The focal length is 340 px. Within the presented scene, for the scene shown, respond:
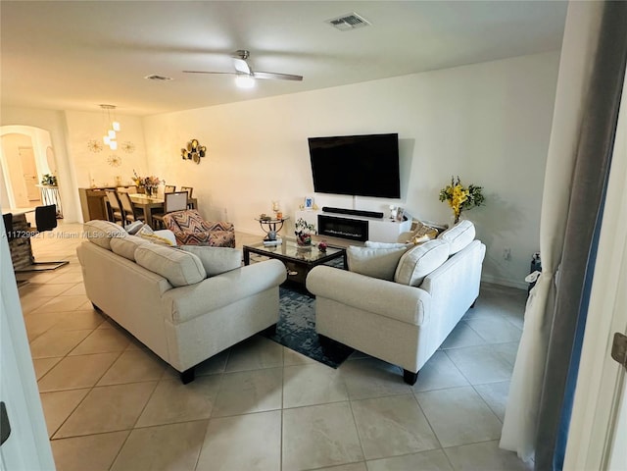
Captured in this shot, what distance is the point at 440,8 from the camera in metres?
2.40

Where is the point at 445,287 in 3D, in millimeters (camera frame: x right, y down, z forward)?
(896, 350, 2287)

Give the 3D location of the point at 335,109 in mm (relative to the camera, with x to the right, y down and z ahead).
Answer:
(333, -1902, 5082)

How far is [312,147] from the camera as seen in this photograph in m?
5.32

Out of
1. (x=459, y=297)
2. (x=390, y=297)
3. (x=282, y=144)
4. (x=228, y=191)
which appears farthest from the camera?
(x=228, y=191)

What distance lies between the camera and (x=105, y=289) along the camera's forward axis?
2.90m

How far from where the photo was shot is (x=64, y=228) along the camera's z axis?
7.34 m

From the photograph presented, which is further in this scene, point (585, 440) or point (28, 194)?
point (28, 194)

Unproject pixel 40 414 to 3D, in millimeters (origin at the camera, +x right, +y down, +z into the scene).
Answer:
(-568, 372, 700)

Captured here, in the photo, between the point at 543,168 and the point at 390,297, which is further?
the point at 543,168

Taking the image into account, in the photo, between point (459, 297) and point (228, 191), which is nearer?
point (459, 297)

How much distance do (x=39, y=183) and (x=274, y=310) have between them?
10295 millimetres

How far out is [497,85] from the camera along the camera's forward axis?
3688 millimetres

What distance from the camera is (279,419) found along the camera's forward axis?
1.96 meters

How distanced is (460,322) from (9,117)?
28.3 feet

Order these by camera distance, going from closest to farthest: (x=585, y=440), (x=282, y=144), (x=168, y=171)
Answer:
(x=585, y=440) < (x=282, y=144) < (x=168, y=171)

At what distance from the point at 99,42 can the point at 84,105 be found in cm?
434

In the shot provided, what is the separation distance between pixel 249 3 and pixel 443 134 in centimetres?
277

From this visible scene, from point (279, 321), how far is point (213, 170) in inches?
195

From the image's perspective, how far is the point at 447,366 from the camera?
244cm

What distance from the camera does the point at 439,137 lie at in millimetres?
4191

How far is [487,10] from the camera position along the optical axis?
2434mm

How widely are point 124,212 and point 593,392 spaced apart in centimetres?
715
